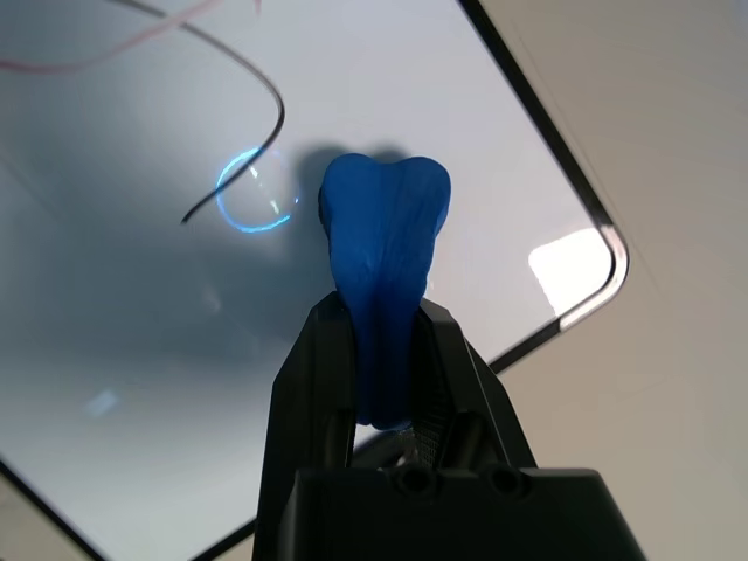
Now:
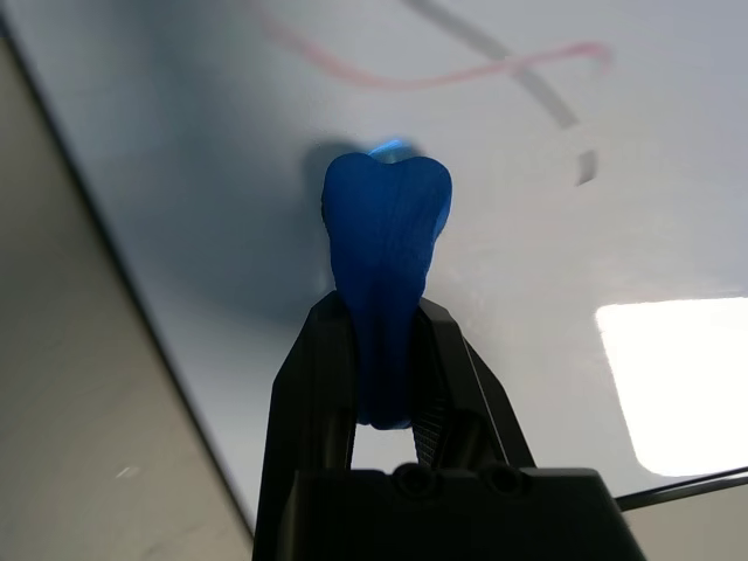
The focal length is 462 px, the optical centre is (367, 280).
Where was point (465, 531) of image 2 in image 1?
on the gripper
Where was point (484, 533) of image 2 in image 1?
on the gripper
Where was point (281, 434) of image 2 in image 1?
on the gripper
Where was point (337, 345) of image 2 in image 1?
on the gripper
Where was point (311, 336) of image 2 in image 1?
on the gripper
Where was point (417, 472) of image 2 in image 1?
on the gripper
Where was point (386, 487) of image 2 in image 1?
on the gripper
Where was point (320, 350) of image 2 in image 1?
on the gripper
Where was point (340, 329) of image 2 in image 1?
on the gripper
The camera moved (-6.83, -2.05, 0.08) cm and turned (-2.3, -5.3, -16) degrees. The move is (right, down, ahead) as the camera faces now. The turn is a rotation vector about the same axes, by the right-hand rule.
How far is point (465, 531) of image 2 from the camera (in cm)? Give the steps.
In image 1: it moves with the camera, so can't triangulate
Estimated depth ≈ 5.8 cm
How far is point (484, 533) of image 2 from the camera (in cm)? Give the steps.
In image 1: it moves with the camera, so can't triangulate
Estimated depth ≈ 5.8 cm
